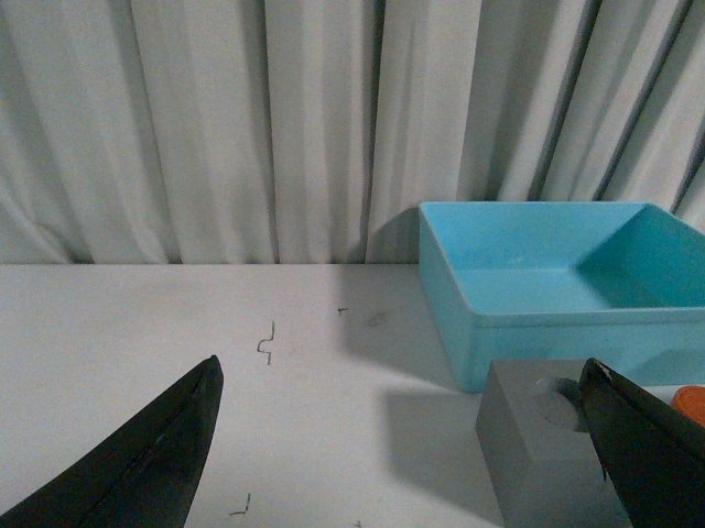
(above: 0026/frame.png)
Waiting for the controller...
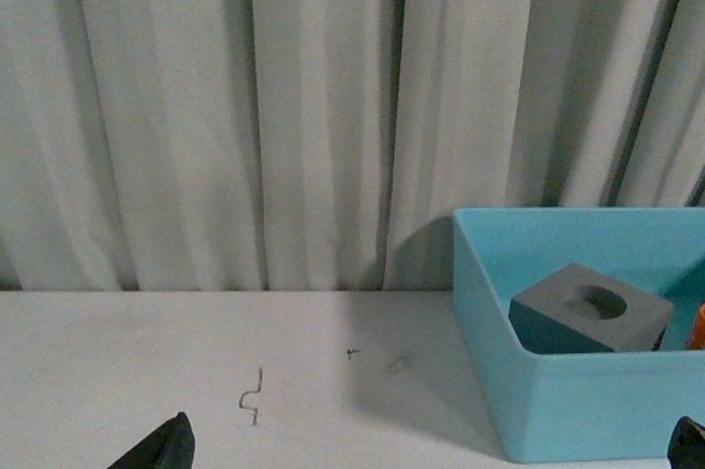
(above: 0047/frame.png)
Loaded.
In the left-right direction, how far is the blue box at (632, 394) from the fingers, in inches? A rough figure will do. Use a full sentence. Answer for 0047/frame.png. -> The horizontal offset in the image from the tool tip to the blue box at (632, 394) is 7 inches right.
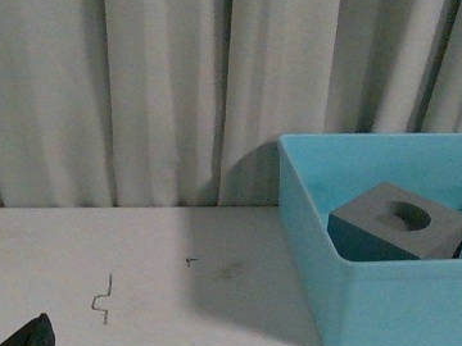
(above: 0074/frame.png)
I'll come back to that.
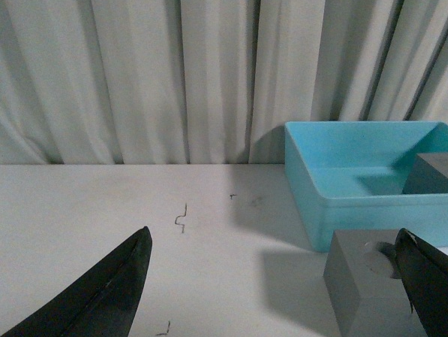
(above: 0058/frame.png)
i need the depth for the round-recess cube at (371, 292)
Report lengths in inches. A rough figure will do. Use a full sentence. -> Looking through the camera, the round-recess cube at (371, 292) is about 11 inches away.
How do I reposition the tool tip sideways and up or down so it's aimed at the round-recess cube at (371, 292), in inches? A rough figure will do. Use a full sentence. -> Centering the claw on the round-recess cube at (371, 292) means moving it 4 inches right and 6 inches down.
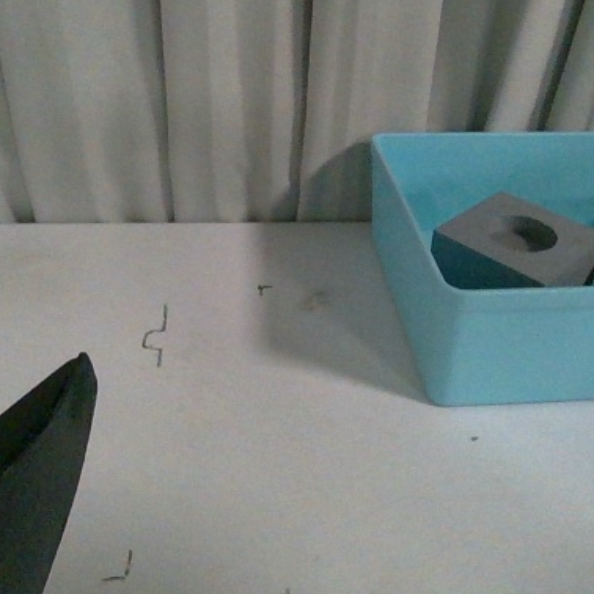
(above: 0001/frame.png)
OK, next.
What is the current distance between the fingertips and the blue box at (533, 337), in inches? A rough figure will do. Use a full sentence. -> The distance separating the blue box at (533, 337) from the fingertips is 13 inches.
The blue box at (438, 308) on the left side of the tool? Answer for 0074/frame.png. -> No.
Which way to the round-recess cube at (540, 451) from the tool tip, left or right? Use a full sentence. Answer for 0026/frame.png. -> Horizontally, the round-recess cube at (540, 451) is offset from the gripper to the right.
